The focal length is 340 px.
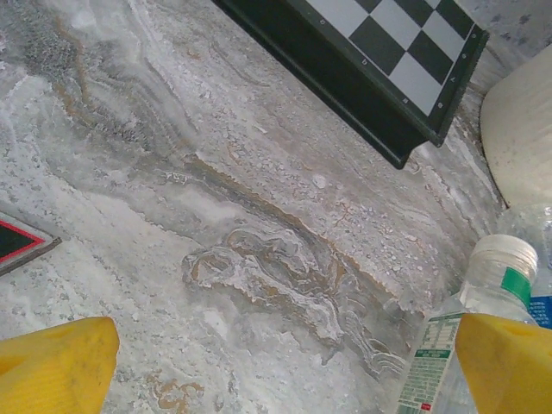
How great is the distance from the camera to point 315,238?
0.220m

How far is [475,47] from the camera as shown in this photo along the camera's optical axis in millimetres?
307

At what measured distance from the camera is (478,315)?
8.5cm

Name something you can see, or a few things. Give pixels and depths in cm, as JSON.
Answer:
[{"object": "table", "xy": [216, 216], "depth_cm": 19.7}, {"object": "white-capped bottle", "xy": [493, 274], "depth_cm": 22.0}]

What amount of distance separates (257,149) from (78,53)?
117 mm

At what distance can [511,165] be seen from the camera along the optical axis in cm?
30.3

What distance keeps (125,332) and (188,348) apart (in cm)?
3.1

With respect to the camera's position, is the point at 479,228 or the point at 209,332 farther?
the point at 479,228

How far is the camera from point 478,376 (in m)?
0.084

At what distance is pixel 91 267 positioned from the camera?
162 millimetres

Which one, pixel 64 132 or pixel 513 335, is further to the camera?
pixel 64 132

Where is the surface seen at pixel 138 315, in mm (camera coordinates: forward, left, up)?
(164, 69, -53)

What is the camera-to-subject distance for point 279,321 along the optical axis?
0.192 metres

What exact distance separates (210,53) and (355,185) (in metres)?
0.138

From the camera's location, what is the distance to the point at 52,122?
176 mm

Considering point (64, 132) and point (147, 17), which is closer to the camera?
point (64, 132)

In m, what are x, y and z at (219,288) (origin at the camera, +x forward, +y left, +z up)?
(0.184, 0.033, -0.044)
